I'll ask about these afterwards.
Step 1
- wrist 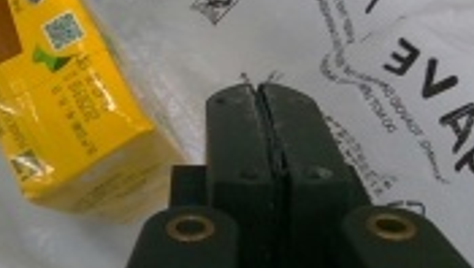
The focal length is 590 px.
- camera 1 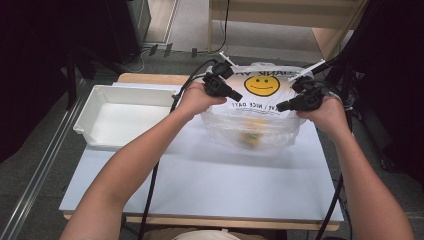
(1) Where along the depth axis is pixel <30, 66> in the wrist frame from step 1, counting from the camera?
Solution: 16.1cm.
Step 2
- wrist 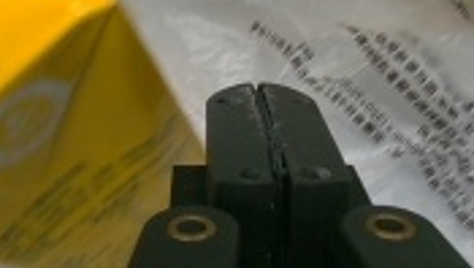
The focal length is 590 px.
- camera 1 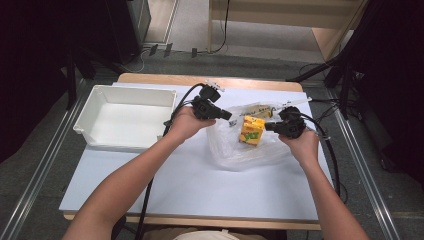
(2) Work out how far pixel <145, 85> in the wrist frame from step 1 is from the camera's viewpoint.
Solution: 26.8cm.
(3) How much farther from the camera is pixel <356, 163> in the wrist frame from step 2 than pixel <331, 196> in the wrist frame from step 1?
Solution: 8.2cm.
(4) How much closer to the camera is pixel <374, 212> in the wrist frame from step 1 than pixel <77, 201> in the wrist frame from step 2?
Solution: 2.1cm.
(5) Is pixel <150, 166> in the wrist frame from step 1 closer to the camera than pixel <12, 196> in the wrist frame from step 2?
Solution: No.
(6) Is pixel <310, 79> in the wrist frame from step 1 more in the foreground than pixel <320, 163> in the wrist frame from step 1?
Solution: No.
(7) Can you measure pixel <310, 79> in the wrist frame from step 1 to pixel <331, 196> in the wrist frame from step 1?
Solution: 17.3cm.
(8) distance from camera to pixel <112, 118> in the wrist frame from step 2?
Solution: 8.8cm.
